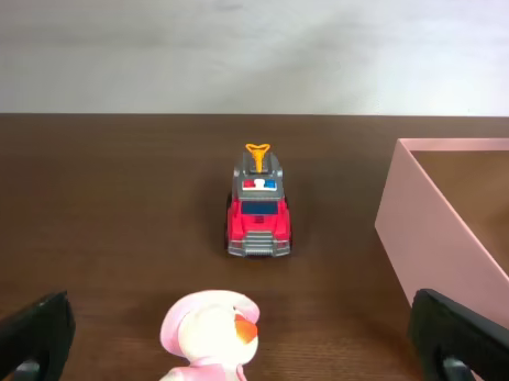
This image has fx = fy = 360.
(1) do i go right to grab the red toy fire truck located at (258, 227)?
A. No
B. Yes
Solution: B
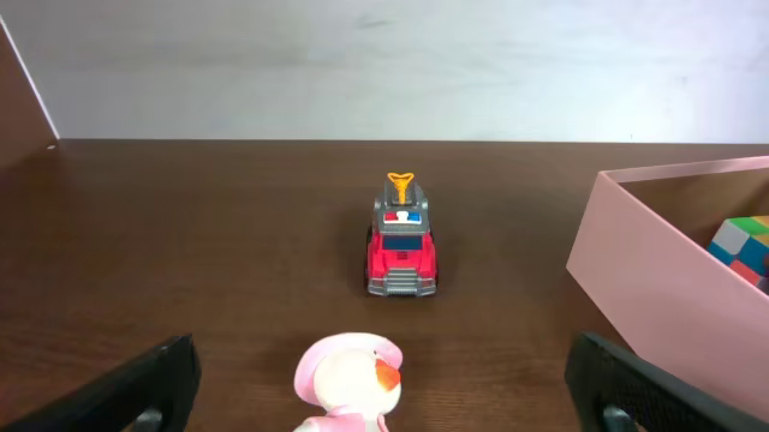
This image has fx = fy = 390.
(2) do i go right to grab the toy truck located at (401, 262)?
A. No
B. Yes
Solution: B
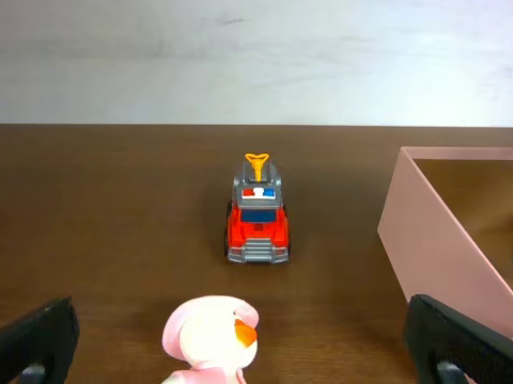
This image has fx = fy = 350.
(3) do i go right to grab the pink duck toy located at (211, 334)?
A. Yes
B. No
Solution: B
